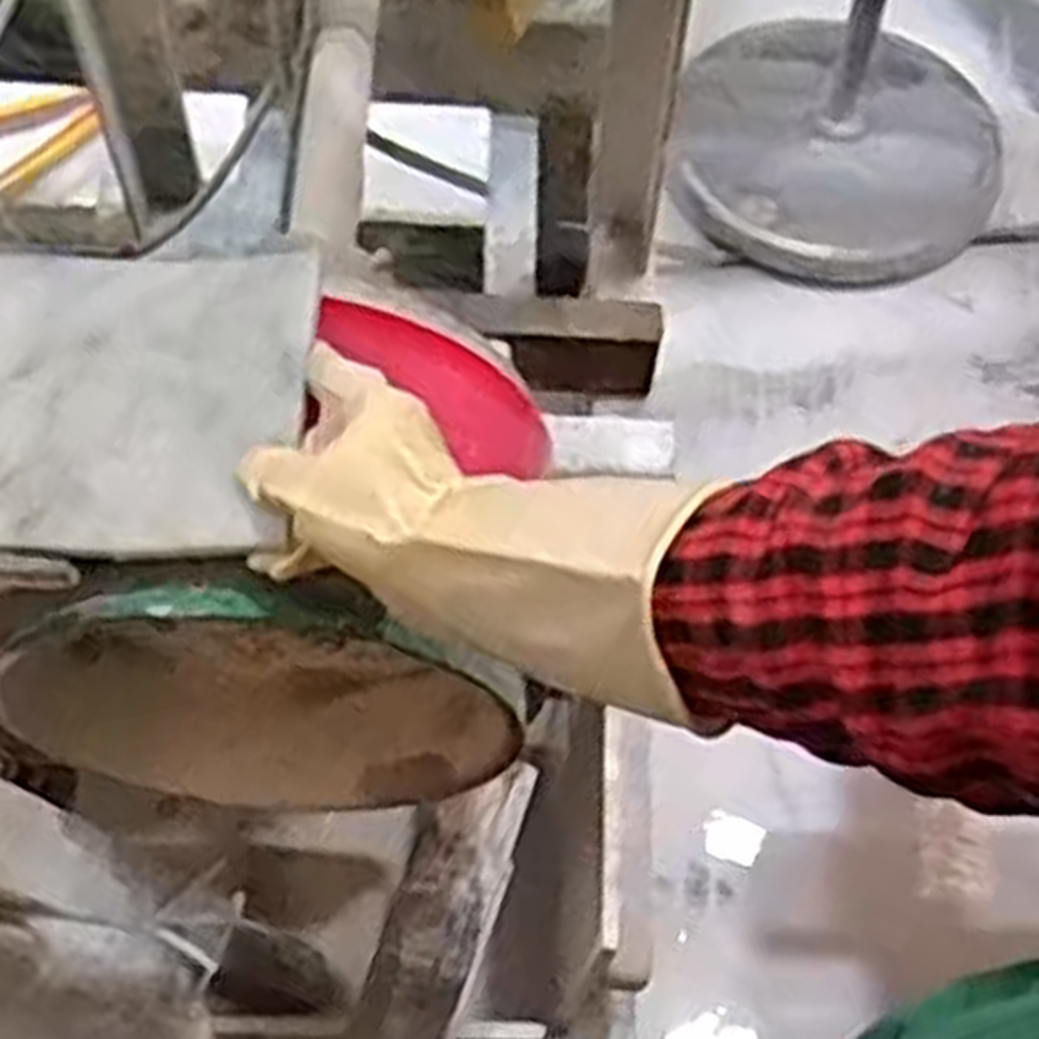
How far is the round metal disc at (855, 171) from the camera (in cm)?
166.4
